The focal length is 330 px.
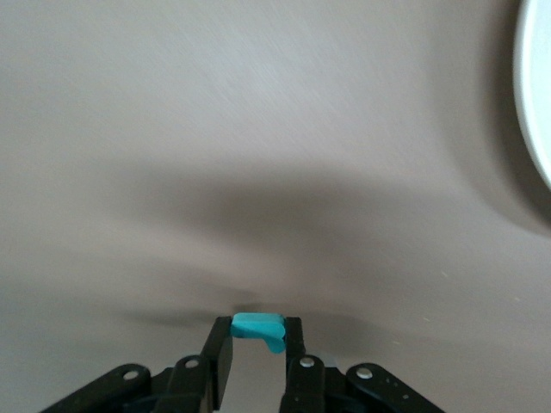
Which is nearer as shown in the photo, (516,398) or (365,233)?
(365,233)

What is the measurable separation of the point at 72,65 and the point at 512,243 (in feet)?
0.76

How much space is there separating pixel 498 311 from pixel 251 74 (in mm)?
178

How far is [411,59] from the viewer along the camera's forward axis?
0.496 feet

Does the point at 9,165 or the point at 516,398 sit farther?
the point at 516,398

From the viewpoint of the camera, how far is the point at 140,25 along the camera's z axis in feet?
0.48

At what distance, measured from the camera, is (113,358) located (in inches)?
7.27

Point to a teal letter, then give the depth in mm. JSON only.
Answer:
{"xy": [258, 328], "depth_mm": 149}

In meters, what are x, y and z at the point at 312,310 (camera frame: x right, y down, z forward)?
(0.019, 0.054, 0.178)

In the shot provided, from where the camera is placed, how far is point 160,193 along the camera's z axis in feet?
0.54

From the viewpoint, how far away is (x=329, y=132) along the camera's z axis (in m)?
0.16

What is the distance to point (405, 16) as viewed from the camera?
0.15 meters

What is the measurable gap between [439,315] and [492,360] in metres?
0.04

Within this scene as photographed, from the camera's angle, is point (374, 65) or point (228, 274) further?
point (228, 274)

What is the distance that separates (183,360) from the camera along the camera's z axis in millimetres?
118

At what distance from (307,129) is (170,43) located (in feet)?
0.24

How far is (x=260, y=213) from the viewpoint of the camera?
6.58 inches

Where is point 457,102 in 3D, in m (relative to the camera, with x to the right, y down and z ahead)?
(0.084, -0.050, 0.155)
